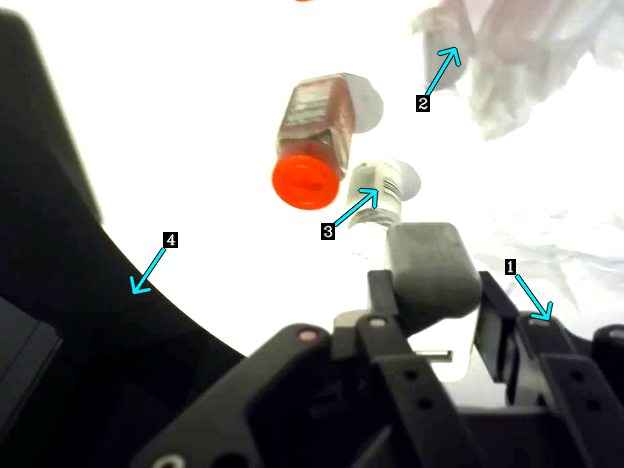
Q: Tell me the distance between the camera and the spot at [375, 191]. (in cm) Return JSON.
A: {"value_cm": 36.3}
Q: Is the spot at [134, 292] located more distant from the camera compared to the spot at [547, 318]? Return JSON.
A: {"value": true}
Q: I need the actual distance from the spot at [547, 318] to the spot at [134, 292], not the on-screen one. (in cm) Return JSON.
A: {"value_cm": 196.1}
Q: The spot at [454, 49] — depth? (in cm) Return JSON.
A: {"value_cm": 21.8}
